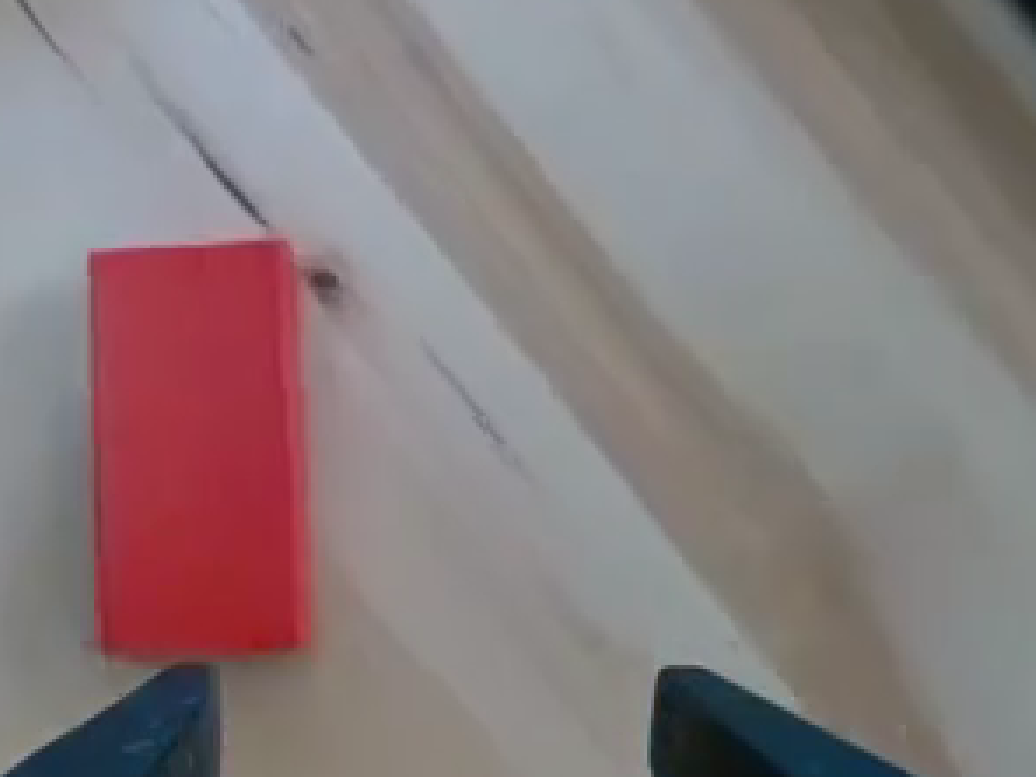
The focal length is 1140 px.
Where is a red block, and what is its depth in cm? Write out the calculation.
Pixel: (194, 306)
Edges: (97, 454), (303, 447)
Size in pixels = √((303 − 97)² + (454 − 447)²) = 206 px
Physical size ≈ 3.0 cm
Distance = focal length × physical size / size in pixels = 1140 × 3.0 / 206 = 16.6 cm
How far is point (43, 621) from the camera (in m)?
0.181
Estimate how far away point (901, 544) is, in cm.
17.3
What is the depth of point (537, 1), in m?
0.182
